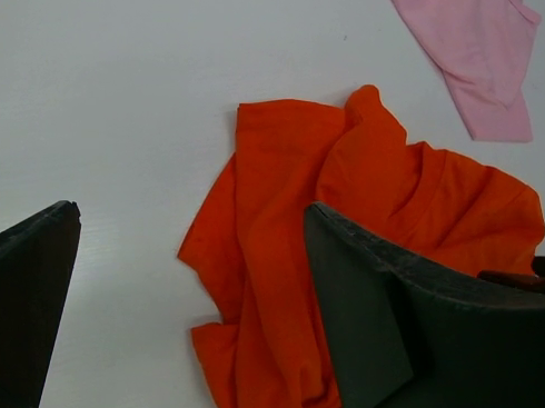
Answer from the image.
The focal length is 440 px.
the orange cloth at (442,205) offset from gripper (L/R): right by 230 mm
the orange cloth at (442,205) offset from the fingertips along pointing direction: 146 mm
